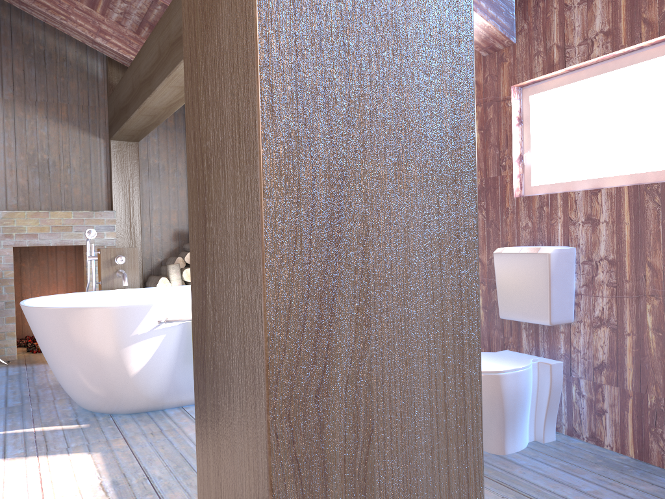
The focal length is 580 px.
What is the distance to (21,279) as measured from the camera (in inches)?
246

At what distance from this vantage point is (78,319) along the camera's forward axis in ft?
9.95

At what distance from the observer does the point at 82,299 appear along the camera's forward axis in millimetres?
3971

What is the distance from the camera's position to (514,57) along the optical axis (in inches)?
117

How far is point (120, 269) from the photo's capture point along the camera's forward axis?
422 centimetres

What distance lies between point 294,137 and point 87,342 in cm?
290

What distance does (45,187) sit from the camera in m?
5.32

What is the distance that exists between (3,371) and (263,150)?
16.1 ft

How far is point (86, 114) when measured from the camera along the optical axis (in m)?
5.49

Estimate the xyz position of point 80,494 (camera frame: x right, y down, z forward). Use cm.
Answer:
(-99, 96, 226)

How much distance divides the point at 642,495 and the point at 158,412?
96.9 inches

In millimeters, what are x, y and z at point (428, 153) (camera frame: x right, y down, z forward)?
(101, -101, 603)

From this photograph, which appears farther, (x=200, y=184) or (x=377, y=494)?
(x=200, y=184)

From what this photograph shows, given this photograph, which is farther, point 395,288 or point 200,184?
point 200,184

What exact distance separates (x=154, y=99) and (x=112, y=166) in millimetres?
1757

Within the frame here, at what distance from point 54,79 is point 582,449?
207 inches

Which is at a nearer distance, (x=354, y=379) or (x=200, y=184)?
(x=354, y=379)

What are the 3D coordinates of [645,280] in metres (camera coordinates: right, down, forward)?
(1.30, 0.13, 2.40)

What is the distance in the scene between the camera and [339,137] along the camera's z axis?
55cm

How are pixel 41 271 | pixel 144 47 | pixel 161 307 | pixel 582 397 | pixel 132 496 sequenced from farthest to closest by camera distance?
1. pixel 41 271
2. pixel 144 47
3. pixel 161 307
4. pixel 582 397
5. pixel 132 496

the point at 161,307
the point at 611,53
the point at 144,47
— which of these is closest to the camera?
the point at 611,53

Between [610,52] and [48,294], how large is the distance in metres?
6.00

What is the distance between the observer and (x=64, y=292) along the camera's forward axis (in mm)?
6470
